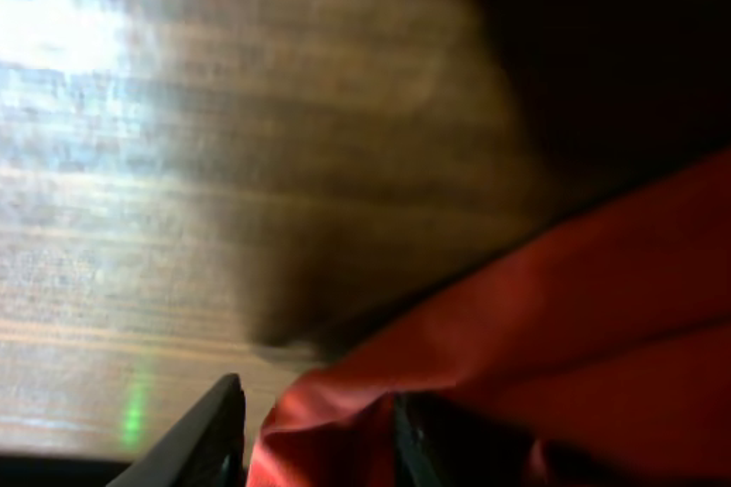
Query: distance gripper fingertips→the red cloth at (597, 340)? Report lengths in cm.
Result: 5.4 centimetres.
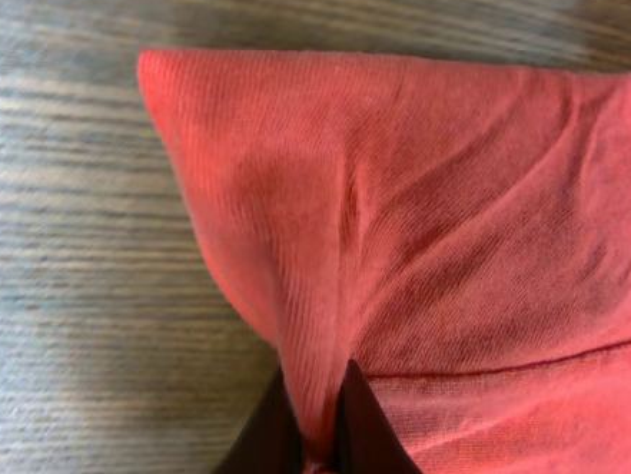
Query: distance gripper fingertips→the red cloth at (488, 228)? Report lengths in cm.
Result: 4.8 centimetres.
